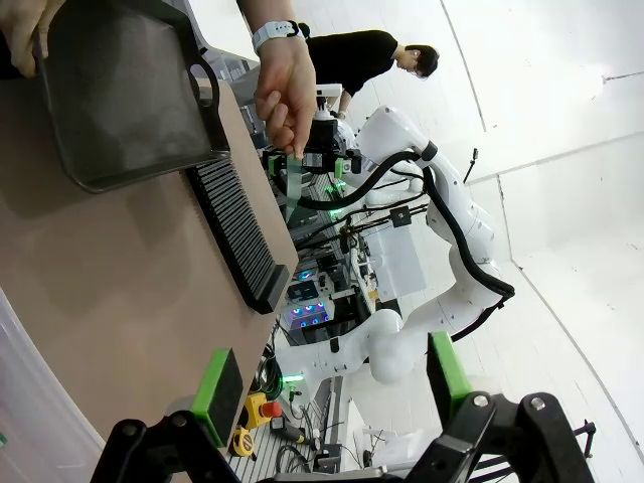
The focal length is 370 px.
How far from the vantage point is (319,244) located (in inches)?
100.16

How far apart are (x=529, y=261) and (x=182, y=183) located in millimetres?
4833

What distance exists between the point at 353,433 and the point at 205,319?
3.218 feet

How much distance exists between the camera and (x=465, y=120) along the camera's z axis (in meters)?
3.83

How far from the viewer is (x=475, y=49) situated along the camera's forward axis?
3.43m

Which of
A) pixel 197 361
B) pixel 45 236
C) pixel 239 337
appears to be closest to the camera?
pixel 45 236

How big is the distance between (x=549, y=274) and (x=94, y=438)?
478.0 cm

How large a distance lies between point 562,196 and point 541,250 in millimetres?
811

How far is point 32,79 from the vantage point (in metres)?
0.30

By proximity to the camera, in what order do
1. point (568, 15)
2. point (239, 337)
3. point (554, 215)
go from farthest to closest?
point (554, 215) > point (568, 15) > point (239, 337)

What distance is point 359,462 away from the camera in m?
1.22

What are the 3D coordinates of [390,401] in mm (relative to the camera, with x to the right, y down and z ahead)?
(712, 1592, 3474)

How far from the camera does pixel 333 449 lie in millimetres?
1130

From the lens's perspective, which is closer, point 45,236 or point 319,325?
point 45,236

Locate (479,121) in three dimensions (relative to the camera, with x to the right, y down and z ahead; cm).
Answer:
(183.6, -146.0, 380.4)

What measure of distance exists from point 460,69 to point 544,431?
169.69 inches

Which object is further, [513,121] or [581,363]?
[513,121]

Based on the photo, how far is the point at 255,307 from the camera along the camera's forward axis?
0.73 m

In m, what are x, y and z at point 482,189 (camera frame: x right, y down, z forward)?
(1.991, -0.707, 4.185)

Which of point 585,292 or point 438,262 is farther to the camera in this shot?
point 438,262

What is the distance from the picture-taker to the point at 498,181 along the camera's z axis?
4097 millimetres

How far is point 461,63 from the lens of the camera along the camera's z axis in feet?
11.60

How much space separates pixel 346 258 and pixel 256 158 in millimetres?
1743
